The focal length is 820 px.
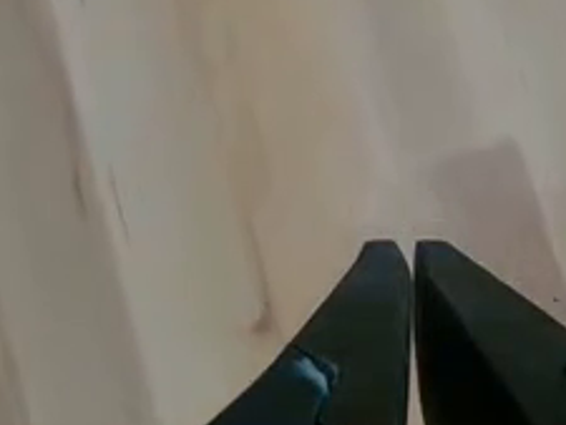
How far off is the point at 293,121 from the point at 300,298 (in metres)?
0.056

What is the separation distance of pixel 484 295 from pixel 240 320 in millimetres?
183

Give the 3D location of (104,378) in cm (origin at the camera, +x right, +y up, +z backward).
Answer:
(-5.7, -5.3, -27.7)

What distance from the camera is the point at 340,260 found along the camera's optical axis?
25.8cm

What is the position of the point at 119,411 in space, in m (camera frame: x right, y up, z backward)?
(-0.052, -0.063, -0.275)

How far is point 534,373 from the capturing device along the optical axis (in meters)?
0.070

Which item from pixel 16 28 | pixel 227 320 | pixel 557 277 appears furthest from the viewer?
pixel 16 28

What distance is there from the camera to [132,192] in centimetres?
27.7

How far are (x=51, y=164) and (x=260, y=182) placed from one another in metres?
0.074

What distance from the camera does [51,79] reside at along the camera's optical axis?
287 millimetres

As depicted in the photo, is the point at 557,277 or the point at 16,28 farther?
the point at 16,28

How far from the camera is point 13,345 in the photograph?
28.5 centimetres

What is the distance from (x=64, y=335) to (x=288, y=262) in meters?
0.080

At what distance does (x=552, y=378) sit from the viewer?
0.226 ft

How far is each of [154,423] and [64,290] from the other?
2.10 inches

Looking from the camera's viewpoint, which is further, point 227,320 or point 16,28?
point 16,28

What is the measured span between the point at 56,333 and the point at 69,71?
8.8 cm

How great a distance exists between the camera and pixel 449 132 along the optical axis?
0.251 meters

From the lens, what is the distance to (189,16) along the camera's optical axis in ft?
0.902

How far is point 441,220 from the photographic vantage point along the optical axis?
0.251m

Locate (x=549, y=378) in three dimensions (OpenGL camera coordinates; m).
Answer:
(0.023, -0.014, -0.069)

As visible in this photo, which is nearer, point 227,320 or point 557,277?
point 557,277

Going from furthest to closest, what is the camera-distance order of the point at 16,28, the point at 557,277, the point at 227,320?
the point at 16,28 → the point at 227,320 → the point at 557,277
